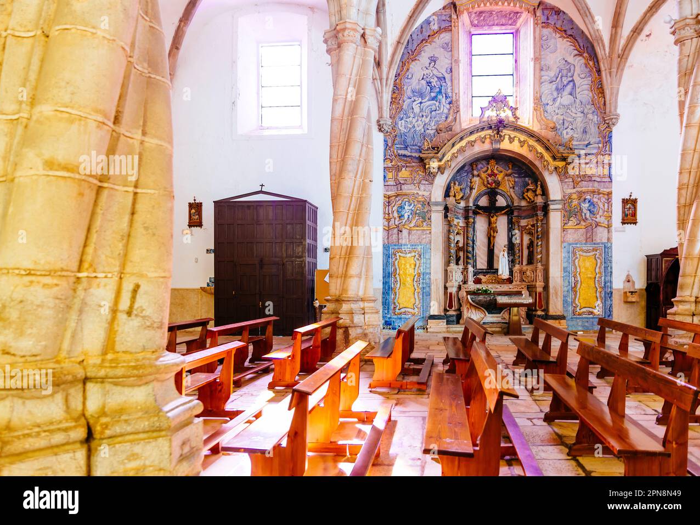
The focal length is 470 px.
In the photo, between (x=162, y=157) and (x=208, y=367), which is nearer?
(x=162, y=157)

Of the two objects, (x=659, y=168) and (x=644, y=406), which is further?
(x=659, y=168)

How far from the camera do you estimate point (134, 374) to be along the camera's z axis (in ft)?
7.05

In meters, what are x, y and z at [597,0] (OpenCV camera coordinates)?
(6.07, -6.43, 11.62)

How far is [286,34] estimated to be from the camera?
12.4 m

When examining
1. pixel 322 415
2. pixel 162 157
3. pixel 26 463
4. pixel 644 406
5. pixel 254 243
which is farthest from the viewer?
pixel 254 243

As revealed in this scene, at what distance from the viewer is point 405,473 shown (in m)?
3.12

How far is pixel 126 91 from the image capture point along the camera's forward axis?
7.39 feet

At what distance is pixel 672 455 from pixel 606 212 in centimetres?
1041

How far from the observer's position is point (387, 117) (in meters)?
12.1

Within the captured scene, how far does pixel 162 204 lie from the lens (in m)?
2.32

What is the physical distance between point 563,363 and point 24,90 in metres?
4.96

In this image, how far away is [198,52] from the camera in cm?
1245

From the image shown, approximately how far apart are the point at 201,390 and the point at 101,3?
3.33 m

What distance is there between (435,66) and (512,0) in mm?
2481

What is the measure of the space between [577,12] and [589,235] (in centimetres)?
562

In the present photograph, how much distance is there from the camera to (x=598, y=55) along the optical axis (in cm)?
1187

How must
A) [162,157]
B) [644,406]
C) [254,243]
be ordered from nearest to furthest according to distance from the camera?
[162,157] < [644,406] < [254,243]

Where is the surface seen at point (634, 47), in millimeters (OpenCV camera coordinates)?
(7165, -5407, 11889)

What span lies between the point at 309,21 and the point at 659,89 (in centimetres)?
900

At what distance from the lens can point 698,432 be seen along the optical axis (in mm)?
3985

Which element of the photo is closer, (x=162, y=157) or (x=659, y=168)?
(x=162, y=157)

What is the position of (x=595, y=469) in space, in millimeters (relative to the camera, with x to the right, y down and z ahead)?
(1652, 1396, 3184)
